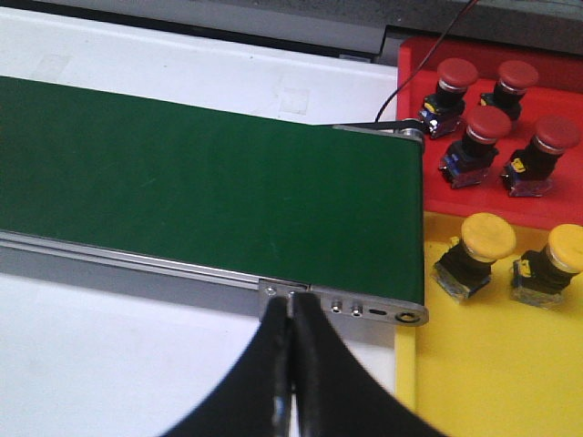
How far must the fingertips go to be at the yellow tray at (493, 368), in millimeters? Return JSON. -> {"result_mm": 276}
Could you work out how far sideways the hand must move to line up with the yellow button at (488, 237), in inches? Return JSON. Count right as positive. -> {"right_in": 5.5}
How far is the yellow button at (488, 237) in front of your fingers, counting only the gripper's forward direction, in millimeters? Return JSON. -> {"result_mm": 187}
